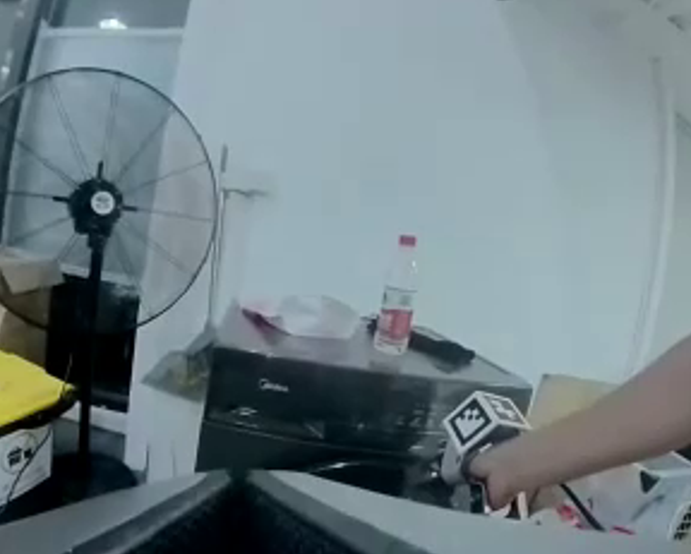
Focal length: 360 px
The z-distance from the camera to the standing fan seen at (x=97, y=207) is 0.83 meters.
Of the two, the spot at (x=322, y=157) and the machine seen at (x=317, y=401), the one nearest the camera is the machine seen at (x=317, y=401).
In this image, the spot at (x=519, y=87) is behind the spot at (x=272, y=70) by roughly 0.22 meters.
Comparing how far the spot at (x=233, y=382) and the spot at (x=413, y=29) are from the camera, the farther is the spot at (x=413, y=29).
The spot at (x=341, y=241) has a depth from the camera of 1.32 meters.
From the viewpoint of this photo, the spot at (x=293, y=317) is 0.71 meters away.
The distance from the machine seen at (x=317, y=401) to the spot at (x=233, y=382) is 0.14 meters.
